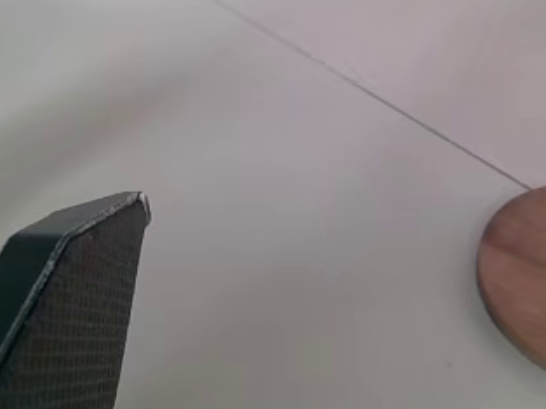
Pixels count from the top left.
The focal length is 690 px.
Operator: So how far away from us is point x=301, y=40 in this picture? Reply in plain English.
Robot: I'd estimate 51.8 cm.
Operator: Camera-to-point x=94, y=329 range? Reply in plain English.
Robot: Around 8.2 cm.
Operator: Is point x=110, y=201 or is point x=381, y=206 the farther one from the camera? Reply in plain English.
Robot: Point x=381, y=206, by depth.
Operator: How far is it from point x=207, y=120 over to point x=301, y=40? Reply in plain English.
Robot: Close to 11.4 cm.
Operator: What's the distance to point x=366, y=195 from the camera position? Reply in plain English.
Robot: Depth: 39.7 cm.
